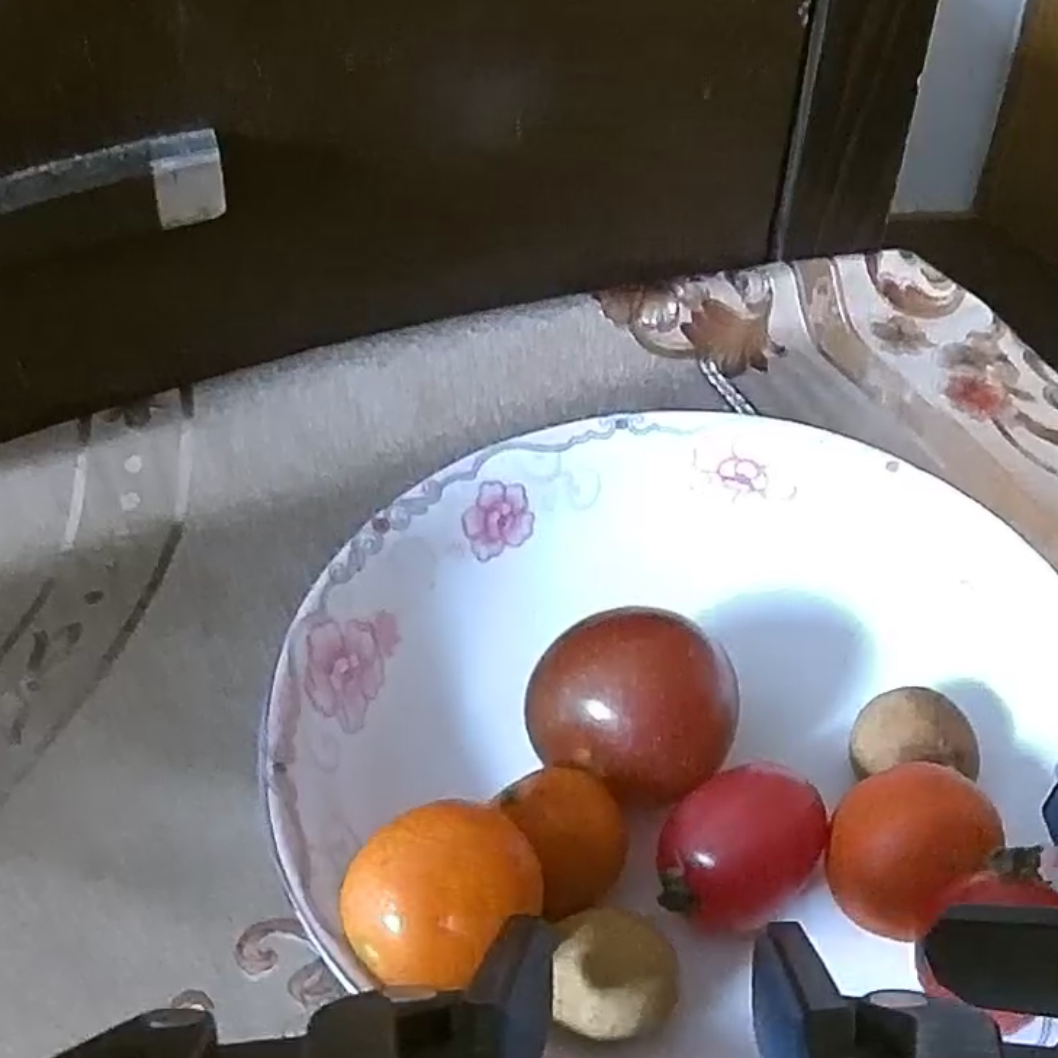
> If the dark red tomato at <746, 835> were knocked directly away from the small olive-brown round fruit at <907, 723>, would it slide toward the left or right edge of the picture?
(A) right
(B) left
B
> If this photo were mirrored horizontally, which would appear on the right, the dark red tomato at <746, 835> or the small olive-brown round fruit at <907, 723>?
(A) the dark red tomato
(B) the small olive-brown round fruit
A
